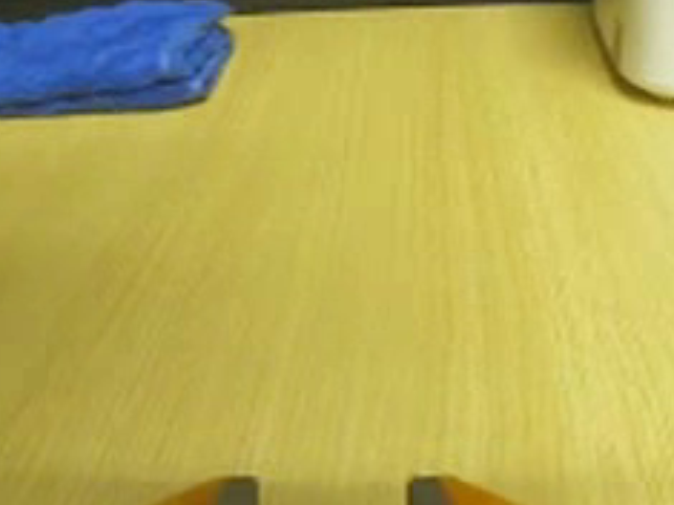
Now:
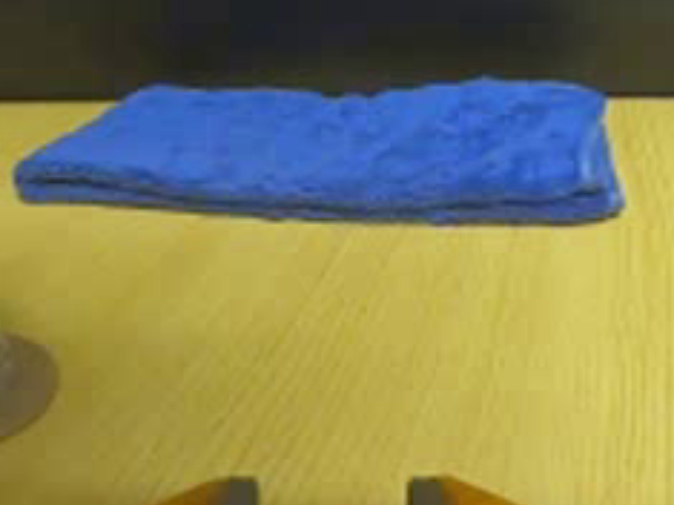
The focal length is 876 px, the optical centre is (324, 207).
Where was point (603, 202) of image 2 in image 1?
[184, 89]
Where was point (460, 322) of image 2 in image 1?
[22, 182]
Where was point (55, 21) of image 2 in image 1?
out of view
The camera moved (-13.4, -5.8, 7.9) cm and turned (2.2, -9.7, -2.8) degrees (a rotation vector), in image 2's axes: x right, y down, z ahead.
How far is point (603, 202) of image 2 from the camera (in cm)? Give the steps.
Same point in image 1: (184, 89)
Lens distortion: too large to triangulate
Estimated depth ~ 42.4 cm
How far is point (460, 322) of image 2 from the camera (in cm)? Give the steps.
Same point in image 1: (22, 182)
Lens distortion: too large to triangulate
Estimated depth ~ 35.8 cm
